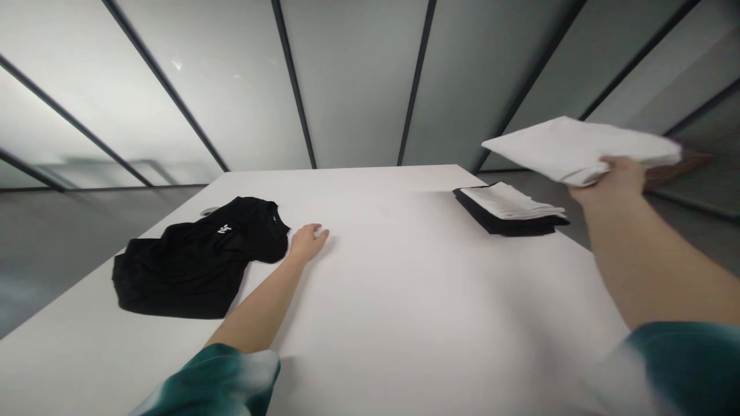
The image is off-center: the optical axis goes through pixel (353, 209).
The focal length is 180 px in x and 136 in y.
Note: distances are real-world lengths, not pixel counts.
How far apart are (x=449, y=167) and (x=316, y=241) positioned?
0.862 meters

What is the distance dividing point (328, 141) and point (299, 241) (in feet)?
5.745

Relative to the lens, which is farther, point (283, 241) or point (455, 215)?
point (455, 215)

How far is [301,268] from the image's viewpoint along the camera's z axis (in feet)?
1.288

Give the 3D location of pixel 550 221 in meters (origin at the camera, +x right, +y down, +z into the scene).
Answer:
(0.527, 0.043, 0.482)

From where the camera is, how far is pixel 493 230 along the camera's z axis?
506 millimetres

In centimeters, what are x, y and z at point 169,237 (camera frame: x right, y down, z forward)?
(-52.9, 10.8, 51.4)

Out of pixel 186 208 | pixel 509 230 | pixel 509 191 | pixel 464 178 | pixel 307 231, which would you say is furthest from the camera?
pixel 464 178

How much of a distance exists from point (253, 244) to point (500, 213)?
679 mm

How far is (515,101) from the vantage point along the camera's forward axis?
1653mm

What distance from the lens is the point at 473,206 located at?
58.5 centimetres

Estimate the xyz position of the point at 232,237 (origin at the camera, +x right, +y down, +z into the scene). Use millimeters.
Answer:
(-337, 105, 497)

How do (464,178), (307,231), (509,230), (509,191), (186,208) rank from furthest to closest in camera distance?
(464,178), (186,208), (509,191), (509,230), (307,231)

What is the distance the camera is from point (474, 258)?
425mm

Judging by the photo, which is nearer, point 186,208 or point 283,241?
point 283,241

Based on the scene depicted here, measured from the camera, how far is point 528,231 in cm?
50.0

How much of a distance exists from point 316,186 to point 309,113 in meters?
1.395

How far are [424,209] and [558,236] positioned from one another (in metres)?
0.367

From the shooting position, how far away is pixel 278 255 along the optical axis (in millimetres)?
459

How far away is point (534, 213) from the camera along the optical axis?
0.471 m

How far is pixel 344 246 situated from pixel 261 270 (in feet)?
0.686

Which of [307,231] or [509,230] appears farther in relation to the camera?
[509,230]

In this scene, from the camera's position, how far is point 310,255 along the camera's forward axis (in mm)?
422
